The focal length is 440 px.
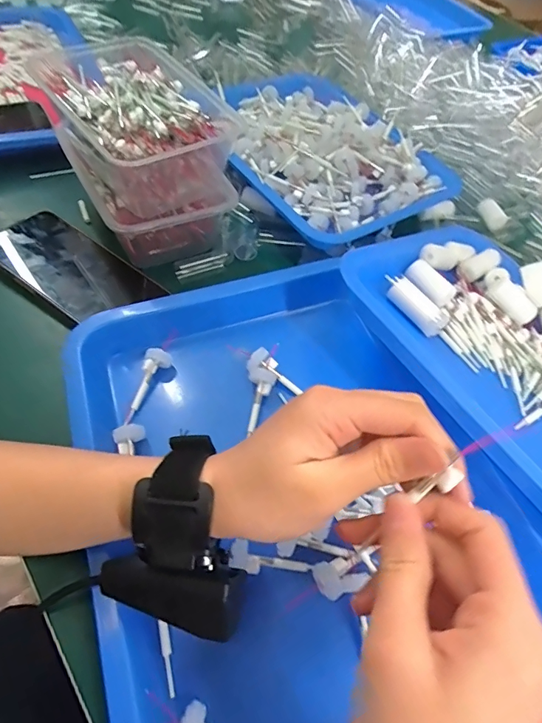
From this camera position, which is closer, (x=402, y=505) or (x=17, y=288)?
(x=402, y=505)

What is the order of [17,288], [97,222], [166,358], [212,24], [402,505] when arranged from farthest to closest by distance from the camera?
[212,24]
[97,222]
[17,288]
[166,358]
[402,505]

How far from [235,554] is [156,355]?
157mm

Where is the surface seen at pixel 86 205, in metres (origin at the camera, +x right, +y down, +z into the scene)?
(-0.178, -0.151, 0.423)

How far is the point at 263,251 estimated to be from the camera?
1.433 ft

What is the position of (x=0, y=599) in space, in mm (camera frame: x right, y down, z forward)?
(-254, 223, 410)

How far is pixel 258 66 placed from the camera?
64.4cm

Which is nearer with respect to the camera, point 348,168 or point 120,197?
point 120,197

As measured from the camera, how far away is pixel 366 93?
0.62 meters

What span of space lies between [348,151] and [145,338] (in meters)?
0.30

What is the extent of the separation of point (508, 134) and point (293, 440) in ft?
1.99

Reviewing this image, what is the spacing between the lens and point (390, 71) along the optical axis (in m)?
0.61

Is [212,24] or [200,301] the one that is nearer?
[200,301]

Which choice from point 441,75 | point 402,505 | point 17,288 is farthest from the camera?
point 441,75

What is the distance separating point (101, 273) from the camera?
386 millimetres

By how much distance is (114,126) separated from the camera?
0.35 meters

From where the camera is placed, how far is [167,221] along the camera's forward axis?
14.54 inches

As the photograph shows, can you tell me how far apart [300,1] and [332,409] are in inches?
35.01

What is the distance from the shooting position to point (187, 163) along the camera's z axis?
40.1cm

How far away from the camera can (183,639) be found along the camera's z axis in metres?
0.25

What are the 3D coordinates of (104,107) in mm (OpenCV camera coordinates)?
(-133, -202, 349)

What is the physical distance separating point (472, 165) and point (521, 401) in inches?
15.22

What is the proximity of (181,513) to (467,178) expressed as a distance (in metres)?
0.56
